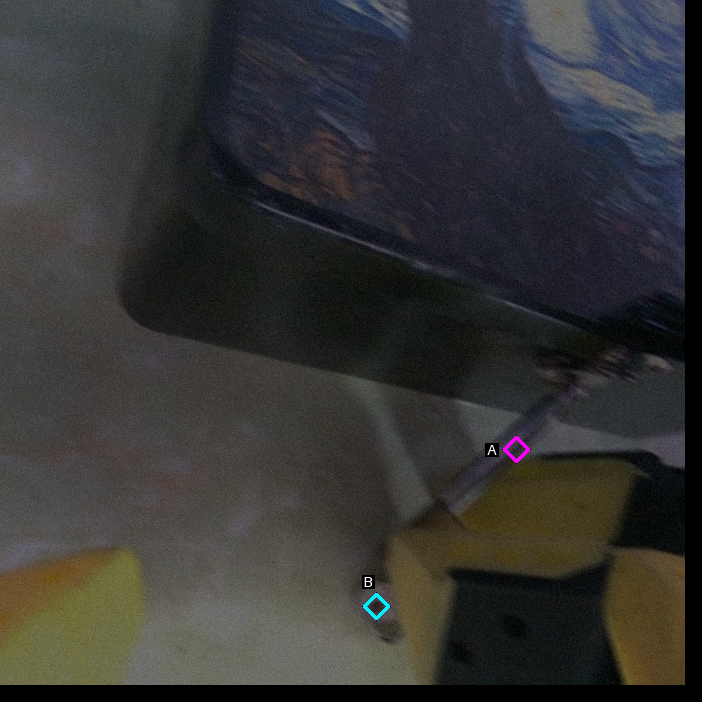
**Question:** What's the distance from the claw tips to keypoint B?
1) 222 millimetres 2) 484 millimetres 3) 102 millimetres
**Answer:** 3

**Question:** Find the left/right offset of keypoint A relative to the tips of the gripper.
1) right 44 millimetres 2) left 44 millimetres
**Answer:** 1

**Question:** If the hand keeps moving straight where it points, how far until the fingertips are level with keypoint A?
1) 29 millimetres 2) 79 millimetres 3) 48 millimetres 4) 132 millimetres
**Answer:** 2

